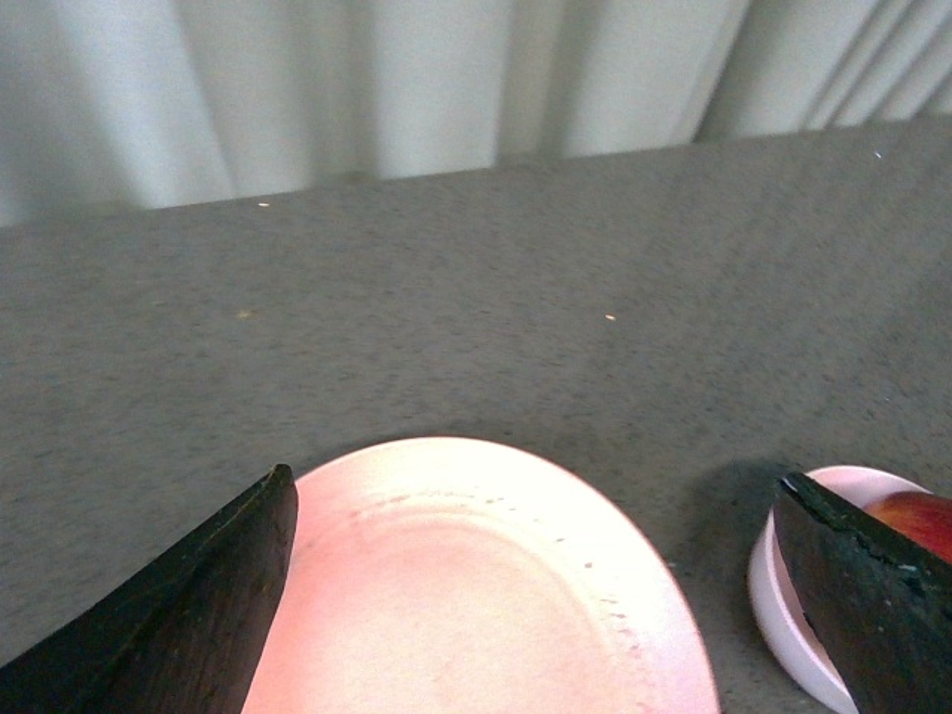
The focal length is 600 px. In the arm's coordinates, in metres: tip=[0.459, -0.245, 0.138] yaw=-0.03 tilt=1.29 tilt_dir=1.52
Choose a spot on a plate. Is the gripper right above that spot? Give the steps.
Plate: at (467, 579)
Going straight down, the gripper lands: below the picture
Error right in the picture ~ 0.010 m
Error up in the picture ~ 0.068 m
Picture right, in the arm's axes = (cos(yaw), sin(yaw)) = (cos(-0.03), sin(-0.03)) = (1.000, -0.030)
Picture up, in the arm's axes = (-sin(yaw), cos(yaw)) = (0.030, 1.000)
Move = error right * picture right + error up * picture up = 0.010 * (1.000, -0.030) + 0.068 * (0.030, 1.000) = (0.012, 0.068) m
New position = tip + move = (0.459, -0.245) + (0.012, 0.068) = (0.471, -0.177) m
Length of the move = sqrt(0.012**2 + 0.068**2) = 0.069 m
Lined up (within 0.02 m)? 0.069 >= 0.02, so no
